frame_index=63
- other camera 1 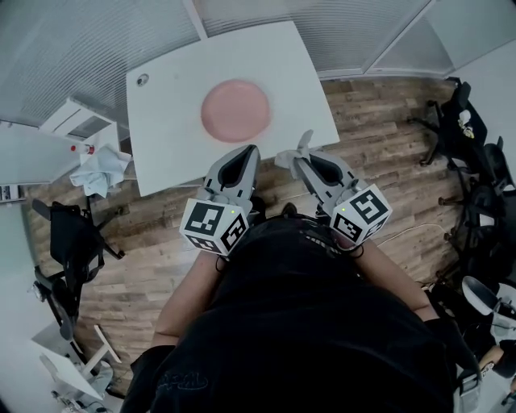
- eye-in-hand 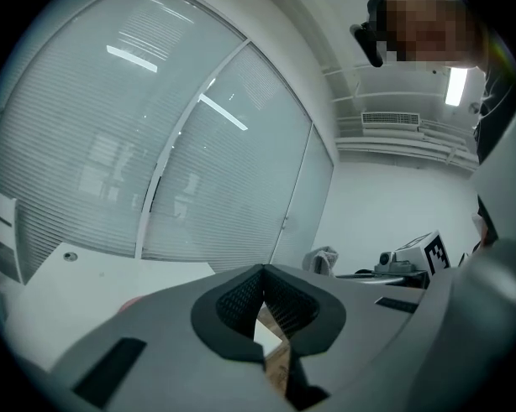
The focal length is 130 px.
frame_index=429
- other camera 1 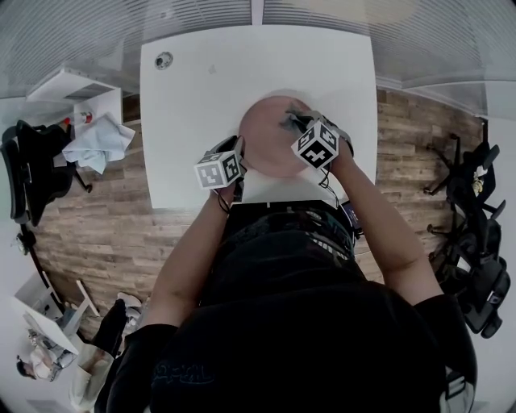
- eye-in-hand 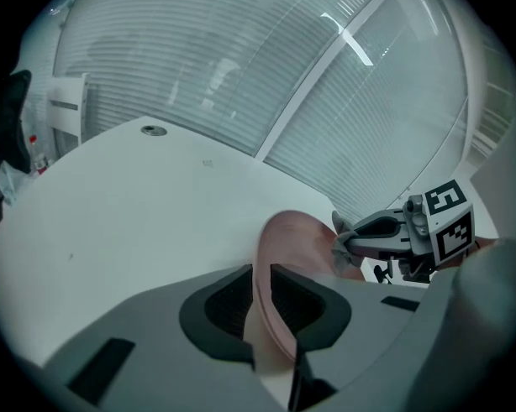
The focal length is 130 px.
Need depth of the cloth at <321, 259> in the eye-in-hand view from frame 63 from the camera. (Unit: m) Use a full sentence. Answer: The camera is separated from the cloth at <321, 259> in the eye-in-hand view from frame 63 by 0.13 m.
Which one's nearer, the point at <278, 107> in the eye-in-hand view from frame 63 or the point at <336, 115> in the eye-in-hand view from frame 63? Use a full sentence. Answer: Depth-wise, of the point at <278, 107> in the eye-in-hand view from frame 63 and the point at <336, 115> in the eye-in-hand view from frame 63, the nearer is the point at <278, 107> in the eye-in-hand view from frame 63.
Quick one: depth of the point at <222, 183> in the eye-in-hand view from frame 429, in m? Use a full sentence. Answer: The distance between the lens and the point at <222, 183> in the eye-in-hand view from frame 429 is 0.23 m.
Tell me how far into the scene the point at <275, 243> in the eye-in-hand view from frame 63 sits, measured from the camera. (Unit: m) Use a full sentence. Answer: Looking through the camera, the point at <275, 243> in the eye-in-hand view from frame 63 is about 1.22 m away.
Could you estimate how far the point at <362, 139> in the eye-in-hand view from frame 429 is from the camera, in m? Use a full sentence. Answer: The picture puts the point at <362, 139> in the eye-in-hand view from frame 429 at a depth of 0.40 m.
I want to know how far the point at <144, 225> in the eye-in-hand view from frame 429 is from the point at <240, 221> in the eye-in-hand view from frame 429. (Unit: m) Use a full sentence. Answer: Taking depth into account, the point at <144, 225> in the eye-in-hand view from frame 429 and the point at <240, 221> in the eye-in-hand view from frame 429 are 0.13 m apart.
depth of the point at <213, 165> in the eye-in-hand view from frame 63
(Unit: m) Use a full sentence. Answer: Relative to the camera, the point at <213, 165> in the eye-in-hand view from frame 63 sits at a depth of 0.68 m.
